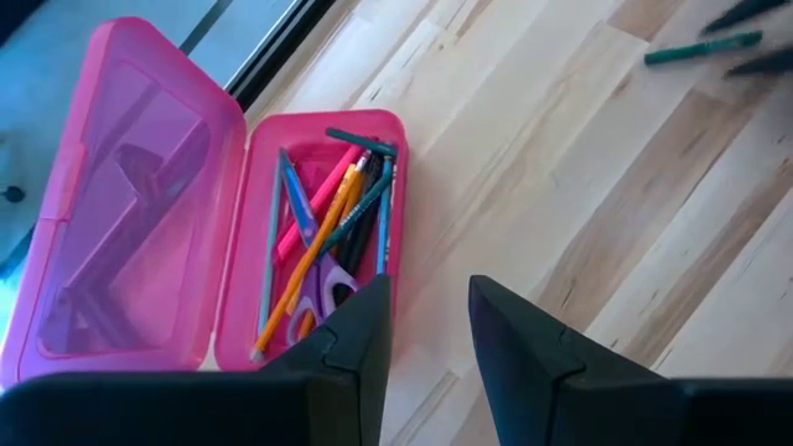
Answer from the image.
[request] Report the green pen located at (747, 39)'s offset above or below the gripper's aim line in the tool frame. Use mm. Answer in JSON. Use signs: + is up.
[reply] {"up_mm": 86}
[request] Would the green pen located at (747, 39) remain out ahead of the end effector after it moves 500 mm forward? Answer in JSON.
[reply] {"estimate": false}
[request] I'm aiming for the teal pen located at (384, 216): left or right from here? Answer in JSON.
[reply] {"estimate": "left"}
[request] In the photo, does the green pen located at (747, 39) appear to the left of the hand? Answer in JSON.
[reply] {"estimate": false}
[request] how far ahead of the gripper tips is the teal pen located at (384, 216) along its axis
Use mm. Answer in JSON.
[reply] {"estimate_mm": 211}
